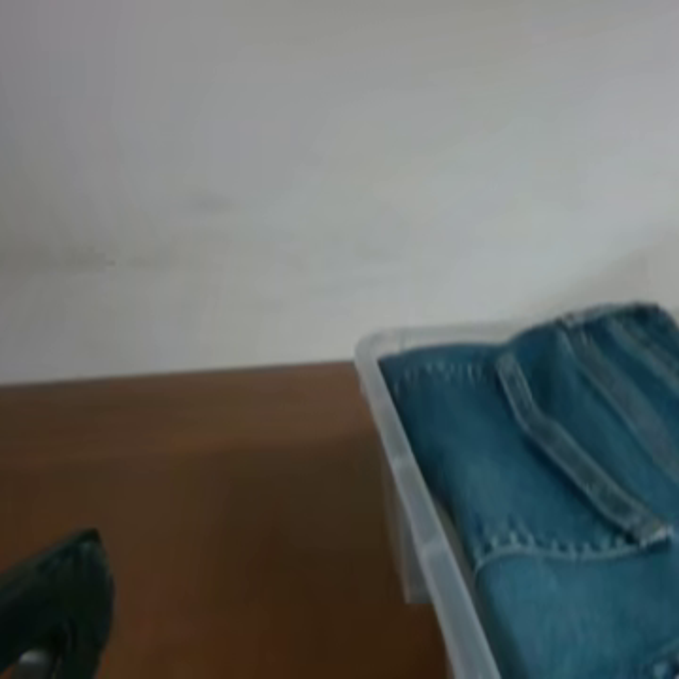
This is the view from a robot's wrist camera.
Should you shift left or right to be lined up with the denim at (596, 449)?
right
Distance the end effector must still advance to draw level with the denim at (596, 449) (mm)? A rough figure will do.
approx. 157mm
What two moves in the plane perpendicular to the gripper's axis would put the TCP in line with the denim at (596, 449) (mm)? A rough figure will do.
84mm right and 94mm down
